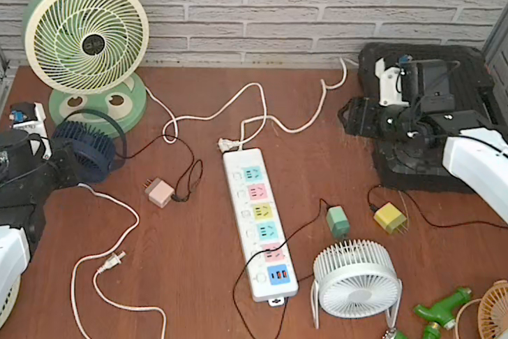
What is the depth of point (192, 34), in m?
1.201
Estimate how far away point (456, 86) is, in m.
1.101
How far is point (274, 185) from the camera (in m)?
1.016
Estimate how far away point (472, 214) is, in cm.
98.6
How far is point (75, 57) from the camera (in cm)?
94.9
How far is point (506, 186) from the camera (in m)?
0.551
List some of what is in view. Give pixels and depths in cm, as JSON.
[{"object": "white small desk fan", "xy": [354, 279], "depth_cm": 77.2}]
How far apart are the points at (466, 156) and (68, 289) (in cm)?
66.6
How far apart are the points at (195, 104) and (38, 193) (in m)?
0.507
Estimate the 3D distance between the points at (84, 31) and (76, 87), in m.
0.123
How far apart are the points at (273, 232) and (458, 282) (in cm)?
33.8
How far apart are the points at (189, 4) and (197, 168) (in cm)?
36.9
